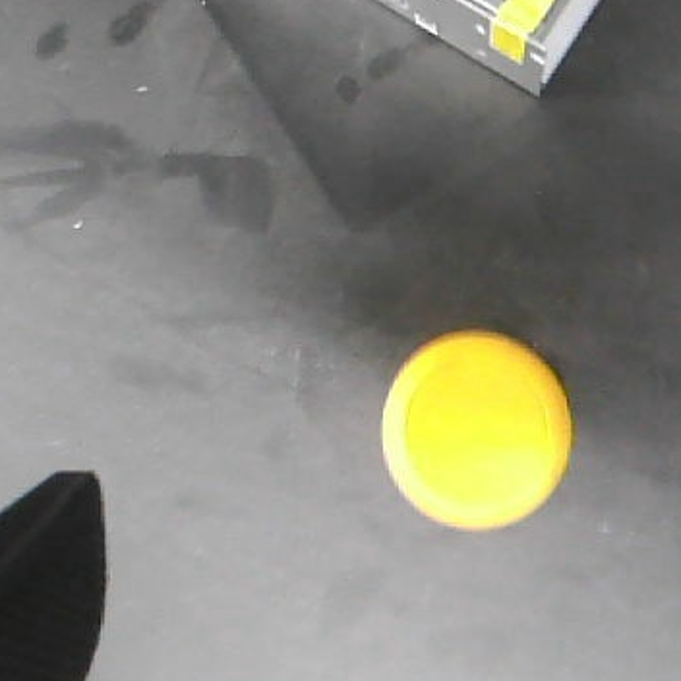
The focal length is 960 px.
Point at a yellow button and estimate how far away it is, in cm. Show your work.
Pixel: (476, 409)
Endpoints: (477, 331), (477, 529)
Size in pixels = 529 - 331 = 198 px
Actual size ≈ 4.1 cm
Depth = focal length × actual size / size in pixels = 960 × 4.1 / 198 = 19.9 cm
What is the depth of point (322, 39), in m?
0.29
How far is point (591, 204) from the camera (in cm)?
27.6
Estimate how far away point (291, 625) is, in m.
0.27
